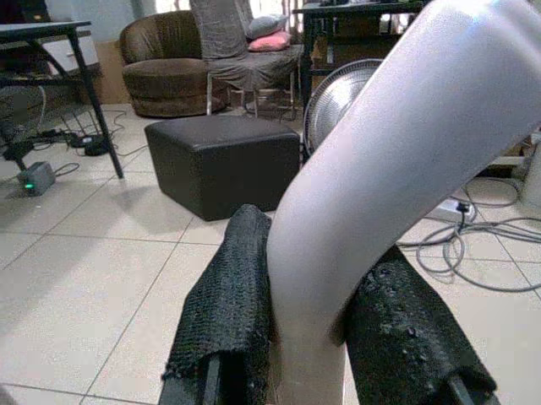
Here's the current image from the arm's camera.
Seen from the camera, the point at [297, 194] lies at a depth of 2.7 inches.
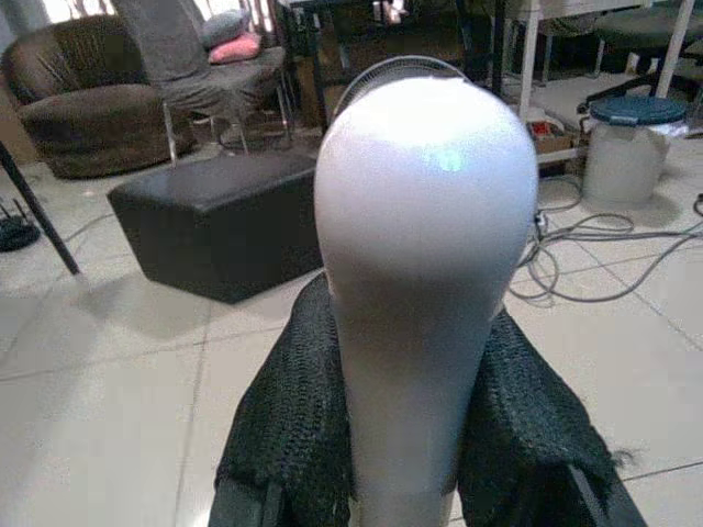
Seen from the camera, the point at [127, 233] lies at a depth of 46.4 inches.
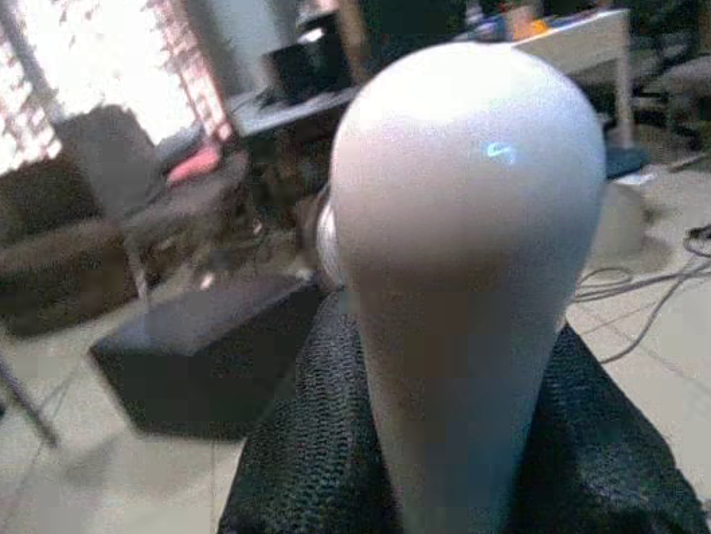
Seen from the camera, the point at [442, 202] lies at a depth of 2.3 inches.
